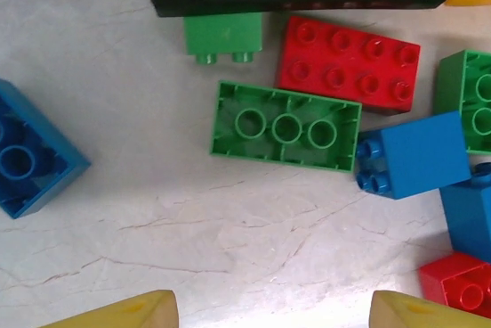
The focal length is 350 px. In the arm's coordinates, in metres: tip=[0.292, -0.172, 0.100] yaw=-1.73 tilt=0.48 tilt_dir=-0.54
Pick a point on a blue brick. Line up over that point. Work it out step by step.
Blue brick: pixel (23, 163)
Spot straight below the gripper: (241, 246)
Offset right in the image ≈ -0.091 m
Offset up in the image ≈ 0.040 m
Image right, in the arm's axes = (cos(yaw), sin(yaw)) = (cos(-1.73), sin(-1.73)) = (-0.159, -0.987)
Image up, in the arm's axes = (-sin(yaw), cos(yaw)) = (0.987, -0.159)
Move = offset right · image right + offset up · image up = -0.091 · (-0.159, -0.987) + 0.040 · (0.987, -0.159) = (0.054, 0.083) m
New position = tip + move = (0.292, -0.172) + (0.054, 0.083) = (0.346, -0.089) m
Length of the move = √(0.054² + 0.083²) = 0.099 m
Lined up already (within 0.02 m)? 0.099 ≥ 0.02, so no
